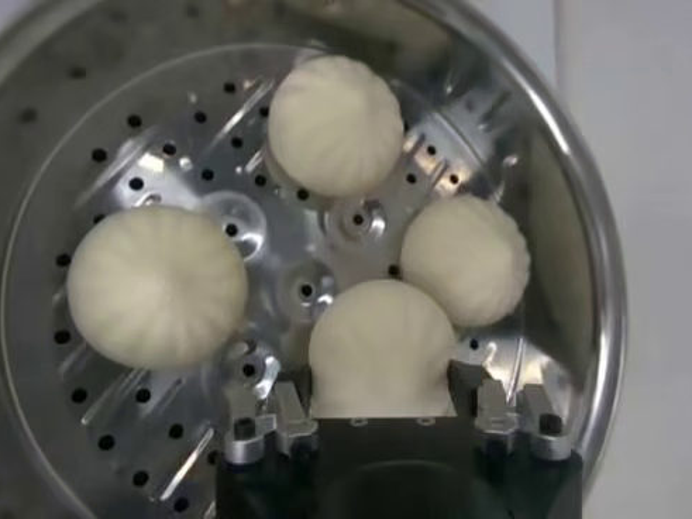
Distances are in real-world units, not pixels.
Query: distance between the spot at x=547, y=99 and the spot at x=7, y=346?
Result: 11.2 in
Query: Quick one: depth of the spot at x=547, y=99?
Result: 9.4 in
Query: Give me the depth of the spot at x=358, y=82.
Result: 9.1 in
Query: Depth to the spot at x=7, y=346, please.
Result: 8.2 in
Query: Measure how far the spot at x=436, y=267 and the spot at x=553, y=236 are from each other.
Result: 2.9 in
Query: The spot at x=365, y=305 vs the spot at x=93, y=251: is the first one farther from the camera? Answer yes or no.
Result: yes
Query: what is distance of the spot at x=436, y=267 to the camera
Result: 9.8 in
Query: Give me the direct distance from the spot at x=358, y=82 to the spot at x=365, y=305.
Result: 4.4 in
